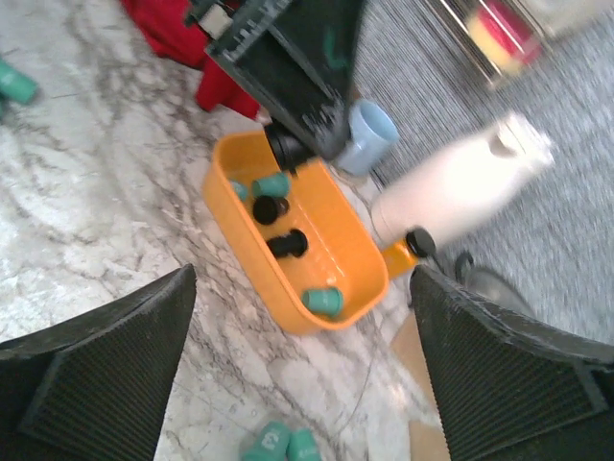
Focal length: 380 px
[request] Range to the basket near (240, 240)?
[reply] 39.6 cm.
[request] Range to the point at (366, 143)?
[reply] 57.0 cm.
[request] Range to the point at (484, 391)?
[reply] 8.7 cm.
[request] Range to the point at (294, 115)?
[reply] 18.6 cm.
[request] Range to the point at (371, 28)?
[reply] 69.7 cm.
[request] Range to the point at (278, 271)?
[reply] 36.3 cm.
